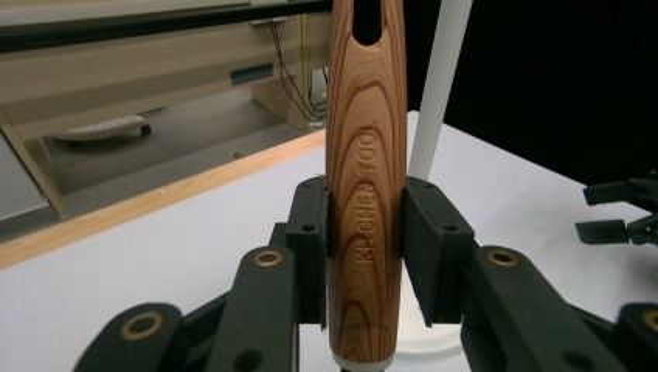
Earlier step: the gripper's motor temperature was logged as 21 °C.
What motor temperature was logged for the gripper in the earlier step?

The gripper's motor temperature was logged as 21 °C.

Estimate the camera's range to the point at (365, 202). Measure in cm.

Close to 9.5 cm.

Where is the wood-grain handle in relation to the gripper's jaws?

The wood-grain handle is between the gripper's two black jaws.

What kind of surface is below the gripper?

A white tabletop

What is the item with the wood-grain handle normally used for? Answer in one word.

Cooking

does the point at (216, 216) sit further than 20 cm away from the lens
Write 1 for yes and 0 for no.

1

